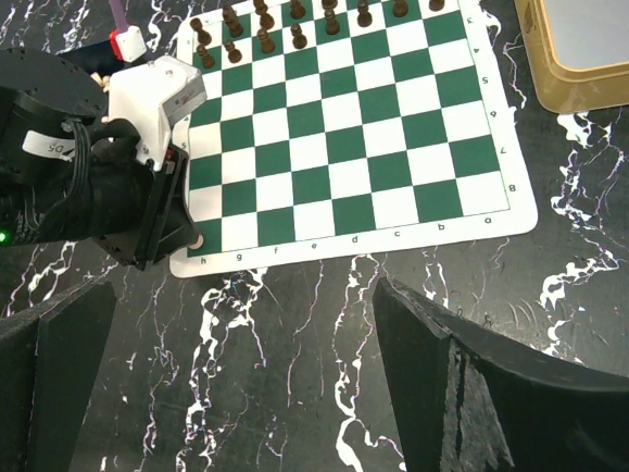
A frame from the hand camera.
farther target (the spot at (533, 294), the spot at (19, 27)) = The spot at (19, 27).
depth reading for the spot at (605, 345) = 0.365 metres.
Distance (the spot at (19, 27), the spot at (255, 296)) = 0.568 metres.
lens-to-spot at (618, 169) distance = 0.405 metres.
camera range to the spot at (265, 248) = 0.445 metres.
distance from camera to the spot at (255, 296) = 0.433 metres.
